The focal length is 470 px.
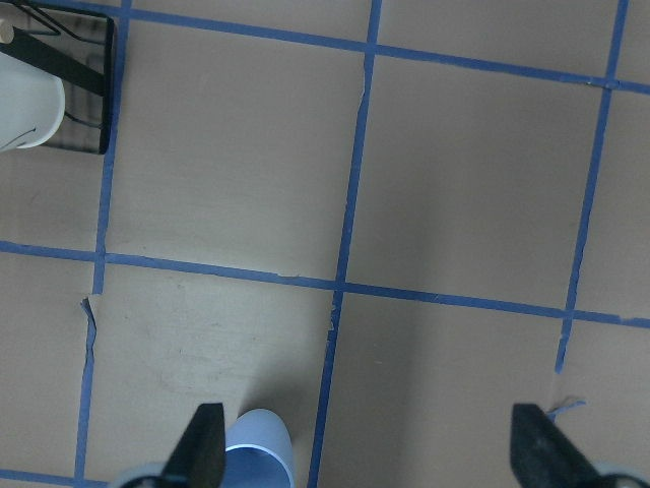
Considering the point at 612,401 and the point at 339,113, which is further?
the point at 612,401

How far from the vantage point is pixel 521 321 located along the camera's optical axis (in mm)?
491

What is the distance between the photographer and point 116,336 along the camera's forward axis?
0.477m

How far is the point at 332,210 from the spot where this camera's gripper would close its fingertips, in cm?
32.9

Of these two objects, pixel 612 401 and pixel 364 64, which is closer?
pixel 364 64

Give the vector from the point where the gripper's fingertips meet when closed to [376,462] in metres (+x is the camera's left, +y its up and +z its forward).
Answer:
(-0.039, -0.170, 0.336)

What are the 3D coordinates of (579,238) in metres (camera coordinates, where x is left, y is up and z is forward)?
(-0.260, 0.008, 0.486)

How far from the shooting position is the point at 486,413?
1.629ft

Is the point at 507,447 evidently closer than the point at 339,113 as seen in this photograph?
No

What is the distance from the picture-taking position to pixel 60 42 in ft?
1.459

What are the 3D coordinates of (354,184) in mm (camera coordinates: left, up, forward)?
(-27, 62, 475)

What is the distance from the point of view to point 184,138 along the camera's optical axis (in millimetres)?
466

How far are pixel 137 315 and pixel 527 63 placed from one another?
0.467m

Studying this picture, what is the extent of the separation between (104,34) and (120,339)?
0.297 m

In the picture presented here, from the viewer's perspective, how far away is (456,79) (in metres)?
0.471

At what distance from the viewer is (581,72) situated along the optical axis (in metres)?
0.474

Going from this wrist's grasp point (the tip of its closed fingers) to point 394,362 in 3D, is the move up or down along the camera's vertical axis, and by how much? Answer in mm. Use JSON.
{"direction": "down", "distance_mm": 63}

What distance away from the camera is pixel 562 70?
474 millimetres

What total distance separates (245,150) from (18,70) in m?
0.196

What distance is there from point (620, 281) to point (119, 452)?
550 millimetres

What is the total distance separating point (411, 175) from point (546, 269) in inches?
6.76

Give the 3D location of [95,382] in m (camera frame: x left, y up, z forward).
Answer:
(0.237, -0.140, 0.480)

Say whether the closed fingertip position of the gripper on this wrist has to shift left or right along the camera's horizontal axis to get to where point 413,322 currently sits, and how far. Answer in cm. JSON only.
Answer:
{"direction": "right", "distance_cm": 7.6}

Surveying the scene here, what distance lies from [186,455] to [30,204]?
445mm

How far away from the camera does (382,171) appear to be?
0.475 meters
